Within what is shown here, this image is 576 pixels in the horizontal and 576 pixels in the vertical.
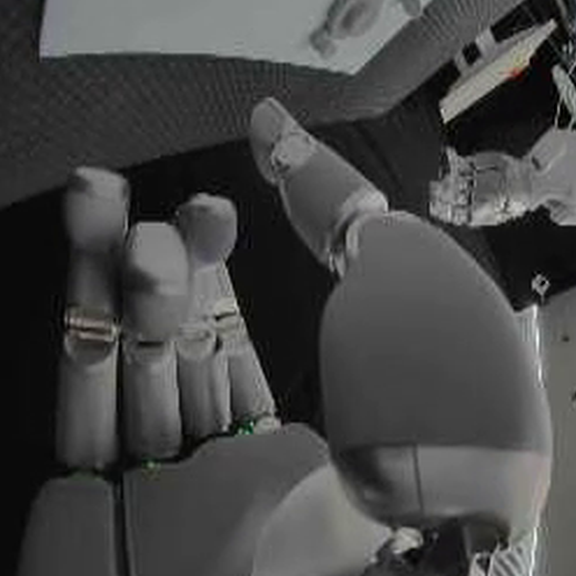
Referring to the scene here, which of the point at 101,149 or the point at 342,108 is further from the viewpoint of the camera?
the point at 342,108

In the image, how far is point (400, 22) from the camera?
32.0cm

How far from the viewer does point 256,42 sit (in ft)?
0.733

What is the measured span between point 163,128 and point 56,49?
142 mm

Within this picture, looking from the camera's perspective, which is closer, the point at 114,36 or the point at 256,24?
the point at 114,36

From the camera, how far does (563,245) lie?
2.680 meters

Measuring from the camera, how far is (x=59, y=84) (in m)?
0.140

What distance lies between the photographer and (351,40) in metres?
0.306

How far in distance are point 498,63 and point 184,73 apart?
5.221 ft

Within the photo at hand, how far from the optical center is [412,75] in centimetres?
58.7

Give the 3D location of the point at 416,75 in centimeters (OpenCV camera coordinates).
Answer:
(29.3, -37.5, 59.9)

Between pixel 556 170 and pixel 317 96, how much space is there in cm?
38.4

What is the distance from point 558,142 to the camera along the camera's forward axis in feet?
1.125

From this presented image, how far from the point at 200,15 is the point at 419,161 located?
2.344m

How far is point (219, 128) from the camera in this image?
33.0 cm

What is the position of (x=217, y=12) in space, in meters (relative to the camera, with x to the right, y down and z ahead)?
(-0.046, -0.144, 0.169)

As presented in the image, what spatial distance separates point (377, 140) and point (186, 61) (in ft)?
6.221

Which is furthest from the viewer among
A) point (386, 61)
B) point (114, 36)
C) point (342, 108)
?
point (342, 108)

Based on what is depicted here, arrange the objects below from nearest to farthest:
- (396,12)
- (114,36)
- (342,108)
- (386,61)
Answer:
(114,36) → (396,12) → (386,61) → (342,108)

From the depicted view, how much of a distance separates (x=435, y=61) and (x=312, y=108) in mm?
369

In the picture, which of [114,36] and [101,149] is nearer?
[114,36]

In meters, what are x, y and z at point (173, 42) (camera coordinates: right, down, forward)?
(-0.076, -0.128, 0.171)

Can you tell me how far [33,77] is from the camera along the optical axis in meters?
0.123
